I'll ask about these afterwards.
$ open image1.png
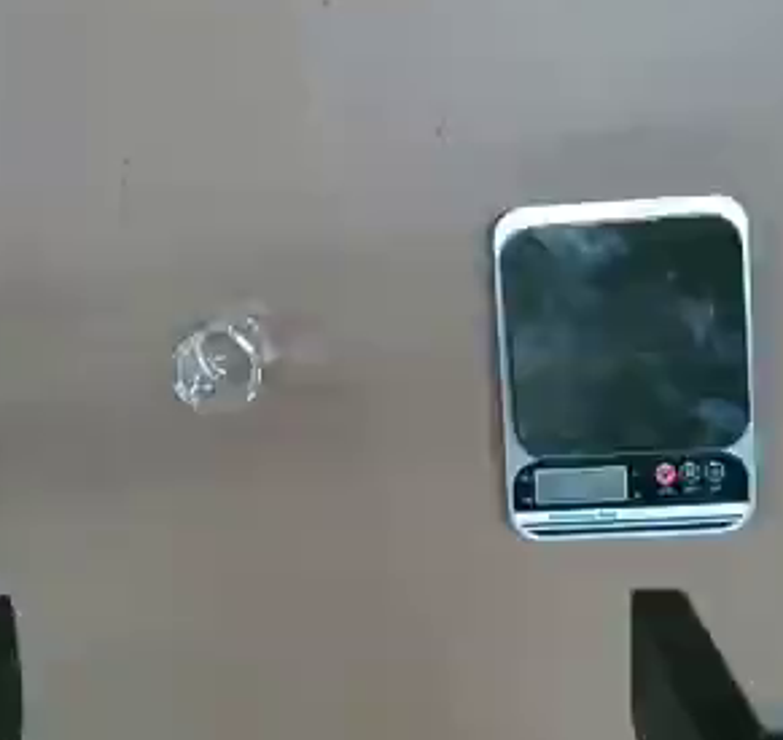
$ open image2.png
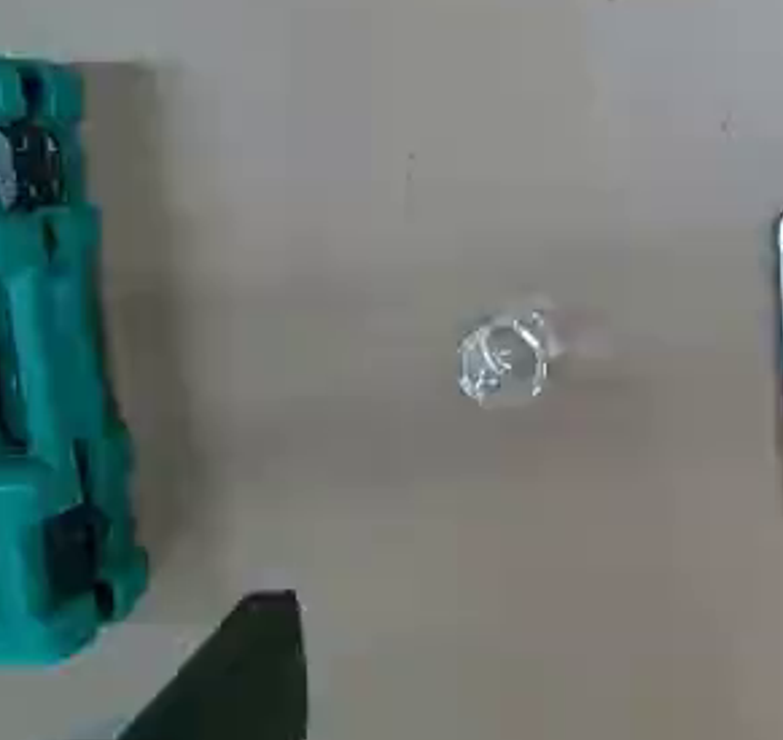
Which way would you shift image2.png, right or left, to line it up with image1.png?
left
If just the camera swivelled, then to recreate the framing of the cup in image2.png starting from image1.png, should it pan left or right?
left
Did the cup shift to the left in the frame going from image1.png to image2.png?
no
